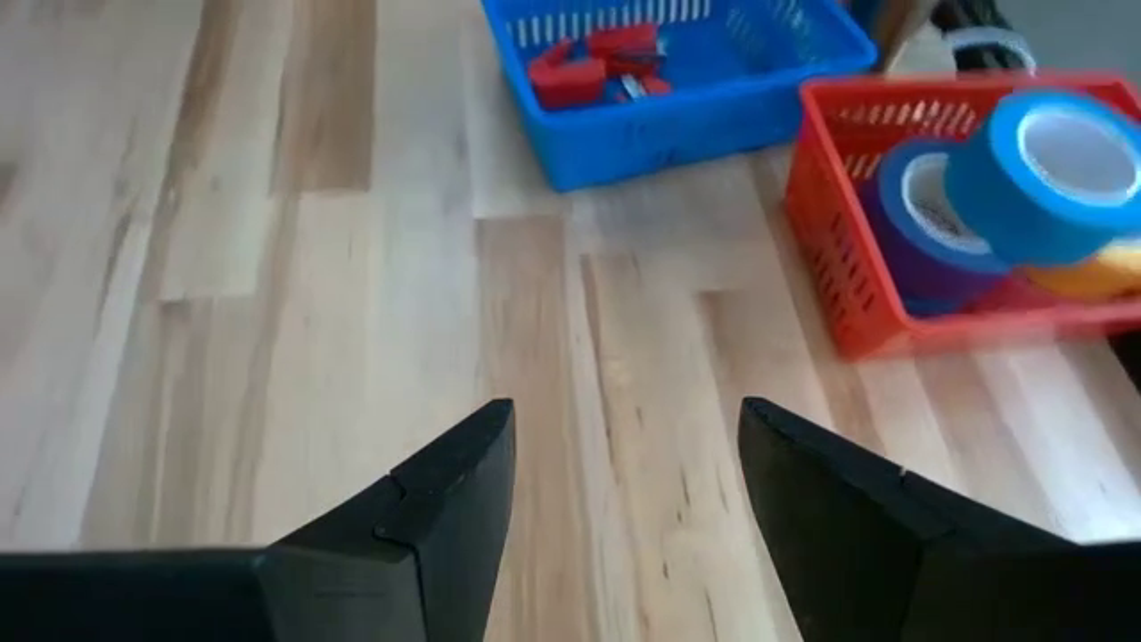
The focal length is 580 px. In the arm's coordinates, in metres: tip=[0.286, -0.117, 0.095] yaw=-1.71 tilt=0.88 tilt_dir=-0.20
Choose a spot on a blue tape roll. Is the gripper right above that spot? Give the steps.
Blue tape roll: at (1075, 170)
Spot straight below the gripper: (587, 524)
Error right in the image ≈ 0.177 m
Error up in the image ≈ 0.118 m
Image right, in the arm's axes = (cos(yaw), sin(yaw)) = (cos(-1.71), sin(-1.71)) = (-0.139, -0.990)
Image up, in the arm's axes = (-sin(yaw), cos(yaw)) = (0.990, -0.139)
Move = error right × image right + error up × image up = 0.177 × (-0.139, -0.990) + 0.118 × (0.990, -0.139) = (0.092, -0.192) m
New position = tip + move = (0.286, -0.117) + (0.092, -0.192) = (0.378, -0.309) m
Length of the move = √(0.092² + (-0.192)²) = 0.213 m
Lined up (within 0.02 m)? 0.213 ≥ 0.02, so no
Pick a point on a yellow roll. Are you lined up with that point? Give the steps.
Yellow roll: at (1102, 277)
Spot straight below the gripper: (587, 524)
Error right in the image ≈ 0.190 m
Error up in the image ≈ 0.084 m
Image right, in the arm's axes = (cos(yaw), sin(yaw)) = (cos(-1.71), sin(-1.71)) = (-0.139, -0.990)
Image up, in the arm's axes = (-sin(yaw), cos(yaw)) = (0.990, -0.139)
Move = error right × image right + error up × image up = 0.190 × (-0.139, -0.990) + 0.084 × (0.990, -0.139) = (0.057, -0.200) m
New position = tip + move = (0.286, -0.117) + (0.057, -0.200) = (0.343, -0.317) m
Length of the move = √(0.057² + (-0.200)²) = 0.208 m
Lined up (within 0.02 m)? 0.208 ≥ 0.02, so no
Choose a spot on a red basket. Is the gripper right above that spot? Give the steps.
Red basket: at (865, 113)
Spot straight below the gripper: (587, 524)
Error right in the image ≈ 0.115 m
Error up in the image ≈ 0.160 m
Image right, in the arm's axes = (cos(yaw), sin(yaw)) = (cos(-1.71), sin(-1.71)) = (-0.139, -0.990)
Image up, in the arm's axes = (-sin(yaw), cos(yaw)) = (0.990, -0.139)
Move = error right × image right + error up × image up = 0.115 × (-0.139, -0.990) + 0.160 × (0.990, -0.139) = (0.142, -0.136) m
New position = tip + move = (0.286, -0.117) + (0.142, -0.136) = (0.428, -0.253) m
Length of the move = √(0.142² + (-0.136)²) = 0.197 m
Lined up (within 0.02 m)? 0.197 ≥ 0.02, so no
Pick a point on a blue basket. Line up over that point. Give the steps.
Blue basket: at (746, 45)
Spot straight below the gripper: (587, 524)
Error right in the image ≈ 0.084 m
Error up in the image ≈ 0.244 m
Image right, in the arm's axes = (cos(yaw), sin(yaw)) = (cos(-1.71), sin(-1.71)) = (-0.139, -0.990)
Image up, in the arm's axes = (-sin(yaw), cos(yaw)) = (0.990, -0.139)
Move = error right × image right + error up × image up = 0.084 × (-0.139, -0.990) + 0.244 × (0.990, -0.139) = (0.230, -0.117) m
New position = tip + move = (0.286, -0.117) + (0.230, -0.117) = (0.516, -0.234) m
Length of the move = √(0.230² + (-0.117)²) = 0.258 m
Lined up before moving (within 0.02 m)? 0.258 ≥ 0.02, so no
